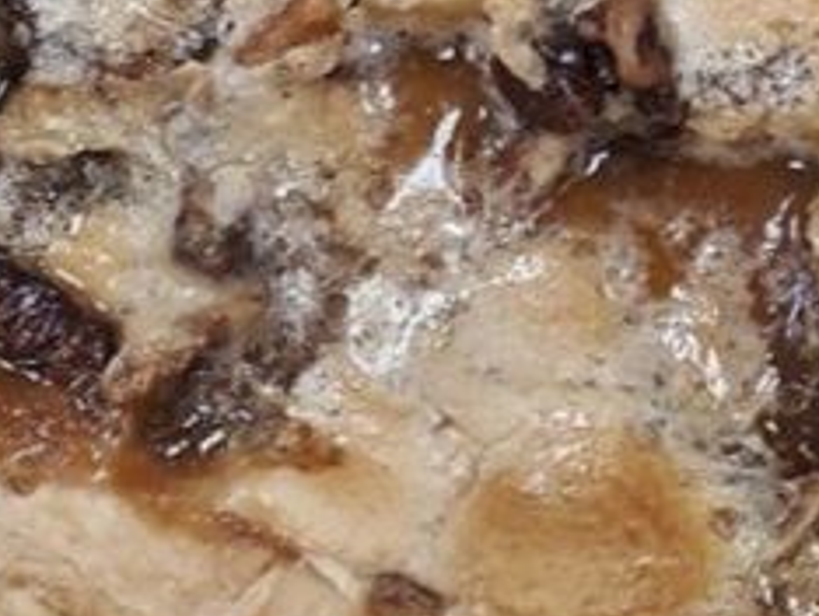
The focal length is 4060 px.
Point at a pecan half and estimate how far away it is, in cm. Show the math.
Position in the image: (600, 75)
Opposite edges: (509, 96), (673, 57)
Size in pixels = √((673 - 509)² + (96 - 57)²) = 169 px
Real size ≈ 1.2 cm
Distance = focal length × real size / size in pixels = 4060 × 1.2 / 169 = 28.8 cm
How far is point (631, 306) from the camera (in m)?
0.292
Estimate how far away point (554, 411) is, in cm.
29.0
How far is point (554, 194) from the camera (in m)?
0.292
